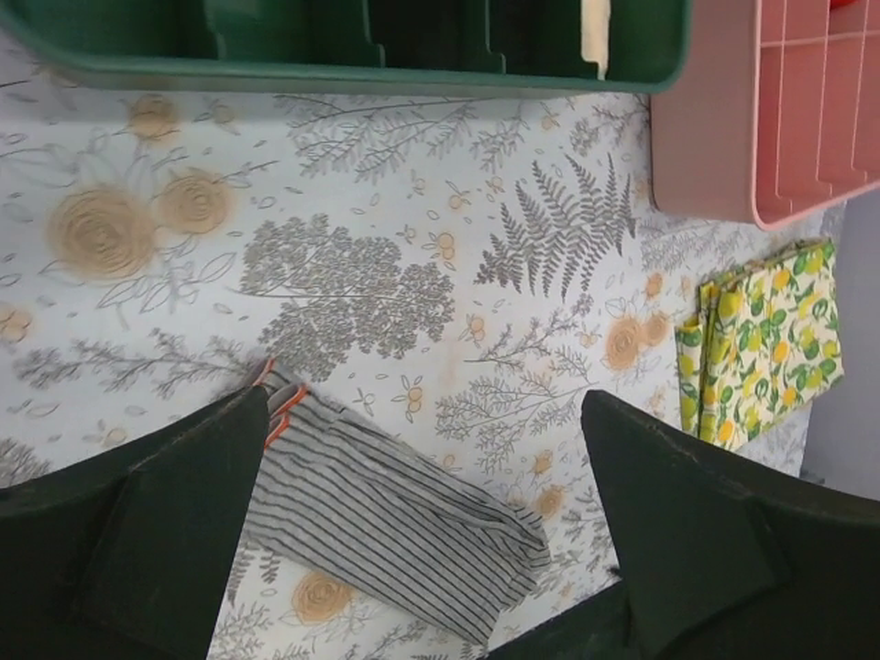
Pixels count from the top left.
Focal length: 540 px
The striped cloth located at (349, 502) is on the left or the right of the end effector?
Left, no doubt.
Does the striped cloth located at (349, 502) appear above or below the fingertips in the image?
In the image, the striped cloth located at (349, 502) is below the fingertips.
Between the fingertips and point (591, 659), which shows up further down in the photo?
In the photo, point (591, 659) appears further down.
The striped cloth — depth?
Close to 0.325 m.
